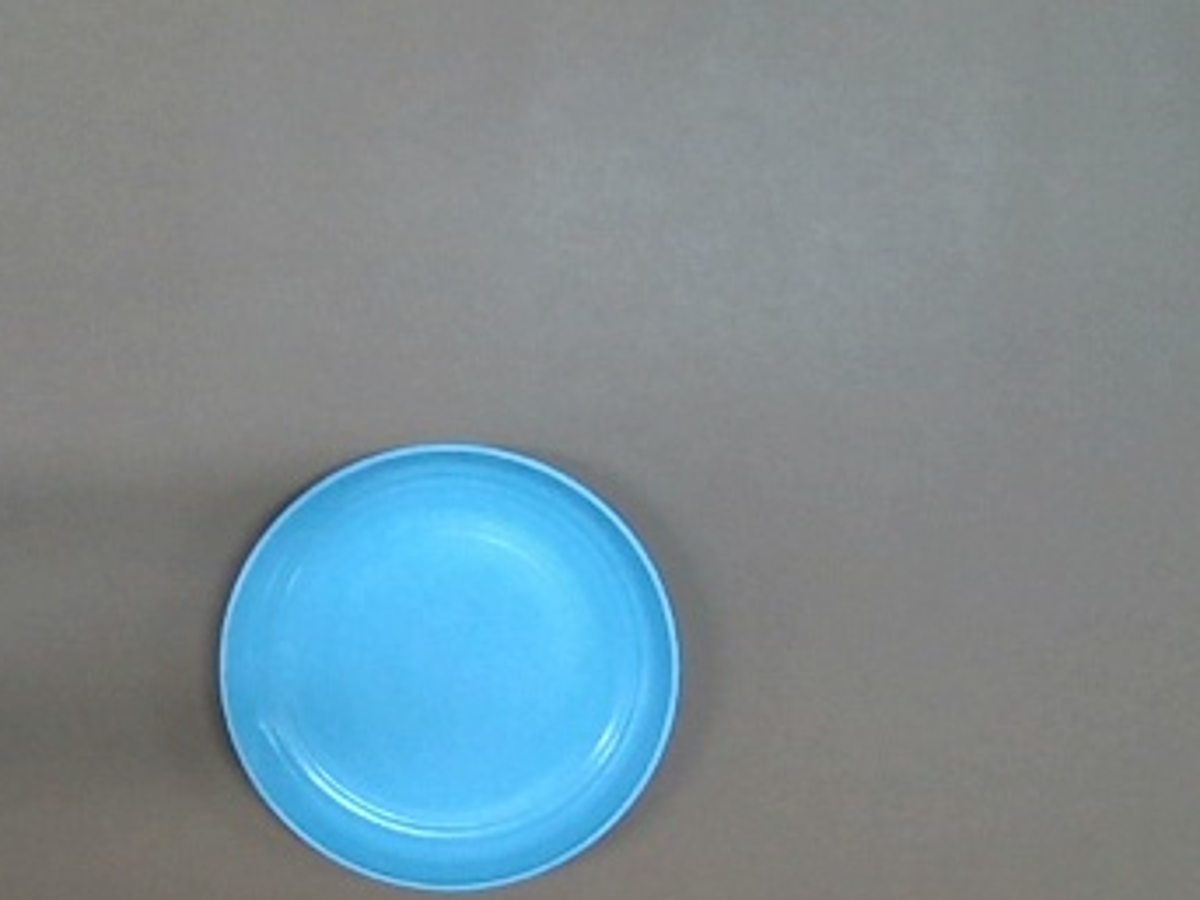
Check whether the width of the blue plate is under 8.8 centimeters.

no

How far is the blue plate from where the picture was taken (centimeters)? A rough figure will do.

approximately 60 centimeters

